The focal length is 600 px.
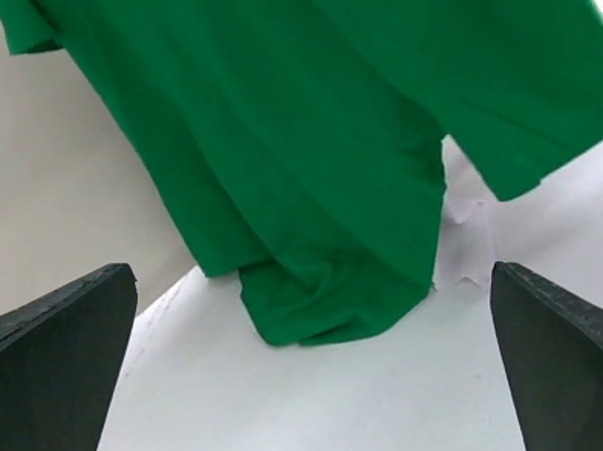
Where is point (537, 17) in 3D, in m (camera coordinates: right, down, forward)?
(0.150, -0.132, 0.367)

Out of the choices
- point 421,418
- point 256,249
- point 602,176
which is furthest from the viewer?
point 256,249

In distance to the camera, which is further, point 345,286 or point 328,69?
point 345,286

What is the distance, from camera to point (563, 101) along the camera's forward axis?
1.296 ft

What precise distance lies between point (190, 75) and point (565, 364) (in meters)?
0.472

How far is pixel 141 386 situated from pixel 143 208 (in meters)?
0.229

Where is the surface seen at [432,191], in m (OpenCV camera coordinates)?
(0.114, -0.029, 0.515)

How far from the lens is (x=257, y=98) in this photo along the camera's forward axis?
1.676 ft

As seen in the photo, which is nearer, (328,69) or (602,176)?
(328,69)

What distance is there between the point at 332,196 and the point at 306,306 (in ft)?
0.471

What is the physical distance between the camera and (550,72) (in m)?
0.387

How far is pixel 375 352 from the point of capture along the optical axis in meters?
0.586

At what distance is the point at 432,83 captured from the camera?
0.420 meters

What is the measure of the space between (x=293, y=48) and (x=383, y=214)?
173 mm

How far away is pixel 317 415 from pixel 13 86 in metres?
0.490

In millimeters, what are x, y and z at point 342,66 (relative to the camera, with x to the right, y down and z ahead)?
(32, -125, 465)

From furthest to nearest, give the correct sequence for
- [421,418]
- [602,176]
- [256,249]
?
[256,249] → [602,176] → [421,418]

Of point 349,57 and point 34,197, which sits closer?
point 349,57

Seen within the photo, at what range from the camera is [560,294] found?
0.368ft

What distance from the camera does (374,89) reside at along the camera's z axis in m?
0.470

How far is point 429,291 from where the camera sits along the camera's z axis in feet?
1.943

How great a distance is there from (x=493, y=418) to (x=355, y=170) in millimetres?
236

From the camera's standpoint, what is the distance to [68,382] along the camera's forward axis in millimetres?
118
